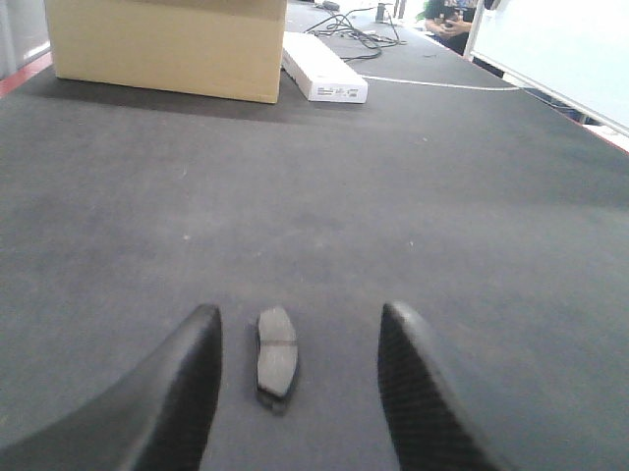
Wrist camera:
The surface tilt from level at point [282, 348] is 2 deg.
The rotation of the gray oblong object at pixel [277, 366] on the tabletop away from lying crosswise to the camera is 84 deg.
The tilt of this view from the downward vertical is 58 deg.
